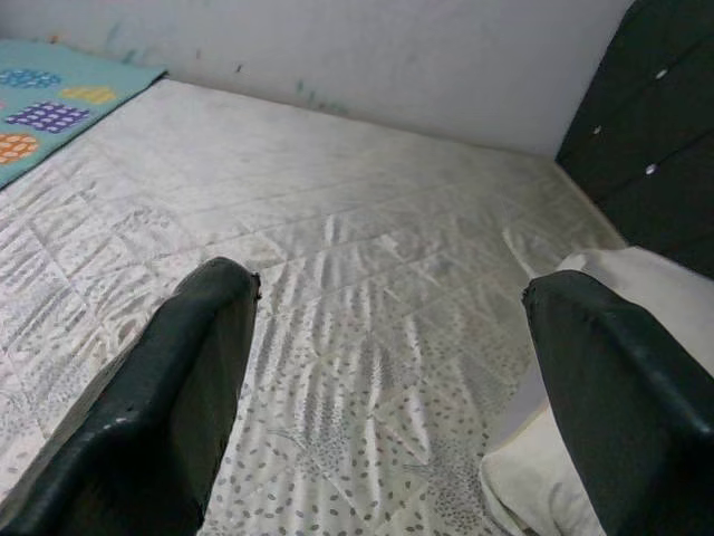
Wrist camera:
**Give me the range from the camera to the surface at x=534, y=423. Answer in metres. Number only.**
0.461

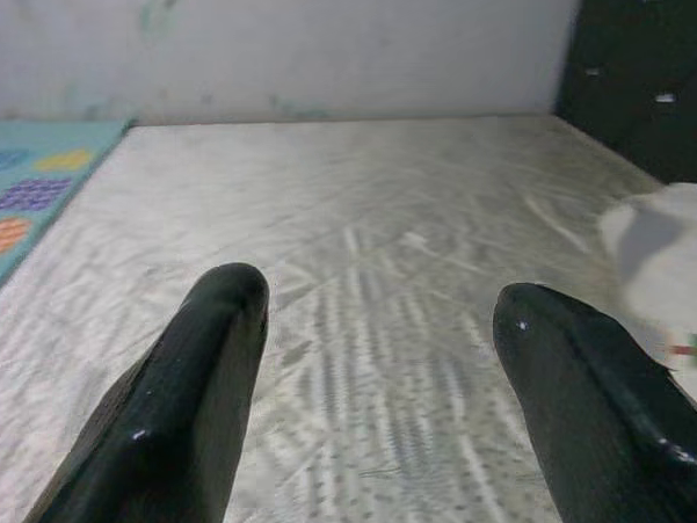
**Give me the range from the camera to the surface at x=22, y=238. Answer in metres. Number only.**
0.828

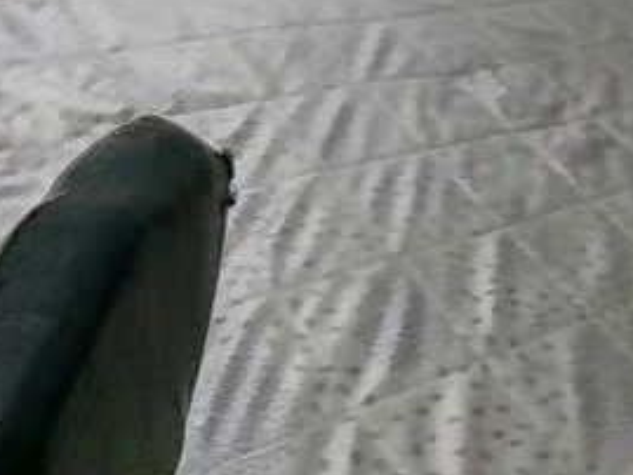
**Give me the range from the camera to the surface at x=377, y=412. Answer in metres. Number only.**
0.583

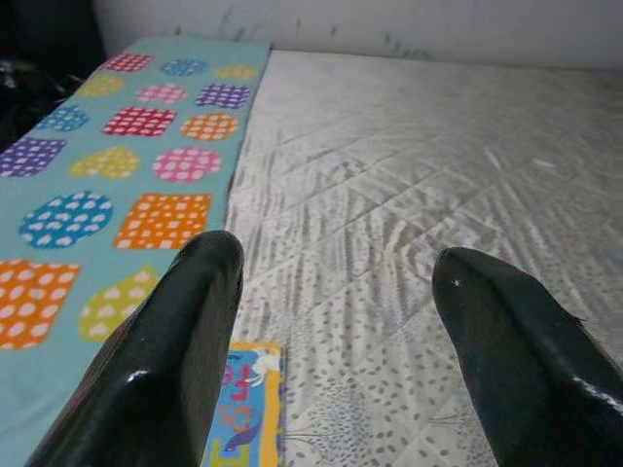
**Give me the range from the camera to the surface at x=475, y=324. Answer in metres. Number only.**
0.083

